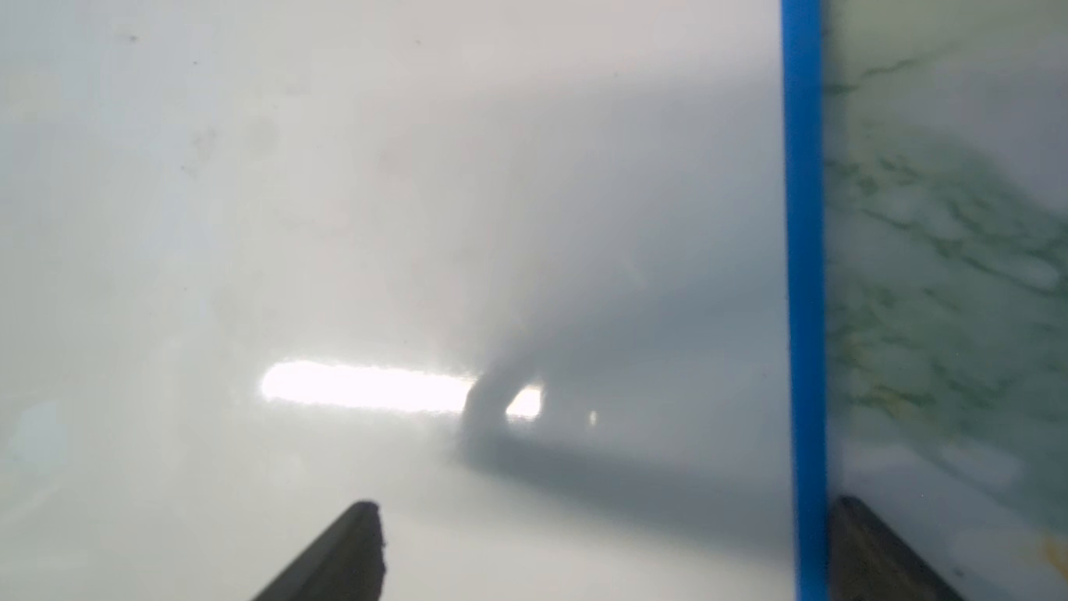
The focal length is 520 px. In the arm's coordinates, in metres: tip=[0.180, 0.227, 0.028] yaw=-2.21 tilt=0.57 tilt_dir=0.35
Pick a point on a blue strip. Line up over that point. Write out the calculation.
Blue strip: at (803, 166)
Going straight down, the gripper lands at: (633, 470)
Offset right in the image ≈ 0.030 m
Offset up in the image ≈ 0.062 m
Image right, in the arm's axes = (cos(yaw), sin(yaw)) = (cos(-2.21), sin(-2.21)) = (-0.597, -0.803)
Image up, in the arm's axes = (-sin(yaw), cos(yaw)) = (0.803, -0.597)
Move = offset right × image right + offset up × image up = 0.030 × (-0.597, -0.803) + 0.062 × (0.803, -0.597) = (0.032, -0.061) m
Goal = tip + move = (0.180, 0.227) + (0.032, -0.061) = (0.212, 0.166) m
Distance to move = √(0.032² + (-0.061)²) = 0.069 m
Already lined up (within 0.02 m)? 0.069 ≥ 0.02, so no
